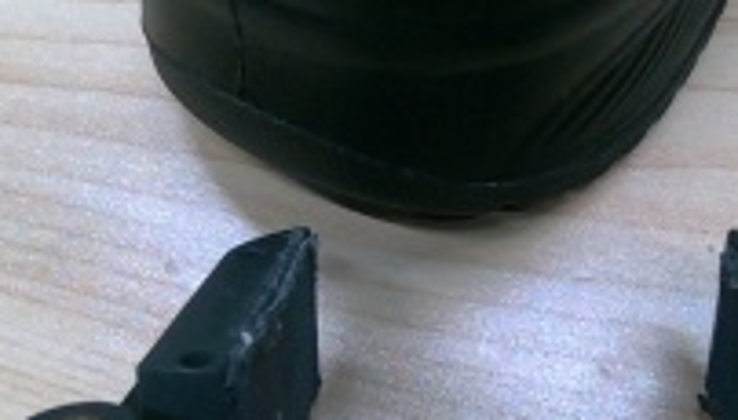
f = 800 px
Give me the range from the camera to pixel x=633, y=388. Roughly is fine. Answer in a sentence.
From where the picture was taken, pixel x=633, y=388 is about 0.10 m away.
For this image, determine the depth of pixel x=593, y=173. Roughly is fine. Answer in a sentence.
From the lens, pixel x=593, y=173 is about 0.12 m away.
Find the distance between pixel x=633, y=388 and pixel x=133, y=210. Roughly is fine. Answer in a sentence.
The estimated distance from pixel x=133, y=210 to pixel x=633, y=388 is 0.08 m.
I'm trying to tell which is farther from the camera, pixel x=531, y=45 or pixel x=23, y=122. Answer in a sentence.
Measured from the camera, the farther of pixel x=531, y=45 and pixel x=23, y=122 is pixel x=23, y=122.
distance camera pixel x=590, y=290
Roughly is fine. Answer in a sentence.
Pixel x=590, y=290 sits 0.11 m from the camera.
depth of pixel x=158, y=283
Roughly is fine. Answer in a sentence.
Relative to the camera, pixel x=158, y=283 sits at a depth of 0.12 m.
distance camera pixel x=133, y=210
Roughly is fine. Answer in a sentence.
Pixel x=133, y=210 is at a depth of 0.13 m.
